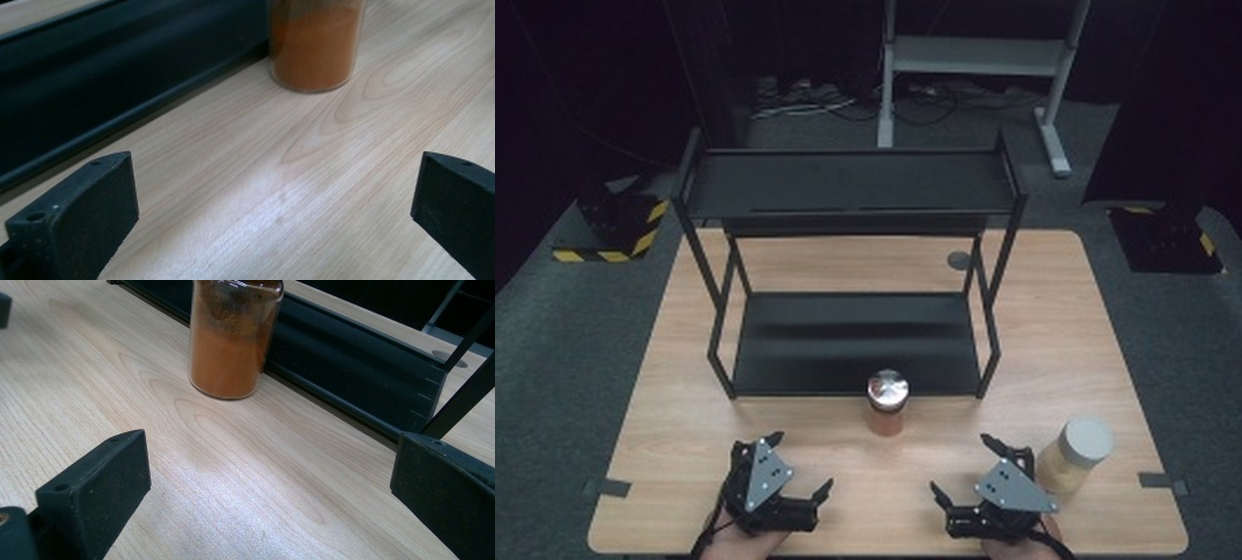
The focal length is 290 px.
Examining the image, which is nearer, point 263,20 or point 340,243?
point 340,243

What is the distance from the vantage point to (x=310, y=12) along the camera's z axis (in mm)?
225

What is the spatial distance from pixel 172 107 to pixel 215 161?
8.3 cm

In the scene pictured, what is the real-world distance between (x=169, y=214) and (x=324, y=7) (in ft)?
0.621

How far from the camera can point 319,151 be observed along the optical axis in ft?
0.720

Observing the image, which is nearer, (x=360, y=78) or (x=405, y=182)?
(x=405, y=182)

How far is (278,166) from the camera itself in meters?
0.213

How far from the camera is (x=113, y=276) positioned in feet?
0.536

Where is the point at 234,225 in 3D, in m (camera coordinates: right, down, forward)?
(-0.008, 0.054, 0.180)

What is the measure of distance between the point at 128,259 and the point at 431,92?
27.9 centimetres

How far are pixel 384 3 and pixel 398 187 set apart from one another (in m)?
0.327

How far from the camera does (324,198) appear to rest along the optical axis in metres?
0.190

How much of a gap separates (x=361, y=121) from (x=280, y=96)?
76 millimetres

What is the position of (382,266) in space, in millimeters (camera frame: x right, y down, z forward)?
(74, 69, 156)

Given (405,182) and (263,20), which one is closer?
(405,182)

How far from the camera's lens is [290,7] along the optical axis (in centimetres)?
22.8

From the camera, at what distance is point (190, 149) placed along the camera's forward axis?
23.3 centimetres

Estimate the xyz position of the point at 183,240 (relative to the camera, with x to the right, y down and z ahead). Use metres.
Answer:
(-0.039, 0.062, 0.176)

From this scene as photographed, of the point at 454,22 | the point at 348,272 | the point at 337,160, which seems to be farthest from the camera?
the point at 454,22

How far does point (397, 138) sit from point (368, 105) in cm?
4.4

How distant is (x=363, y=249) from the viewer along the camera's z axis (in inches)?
6.41

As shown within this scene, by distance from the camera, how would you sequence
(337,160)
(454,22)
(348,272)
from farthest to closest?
(454,22), (337,160), (348,272)

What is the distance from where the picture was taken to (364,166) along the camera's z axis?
0.206m
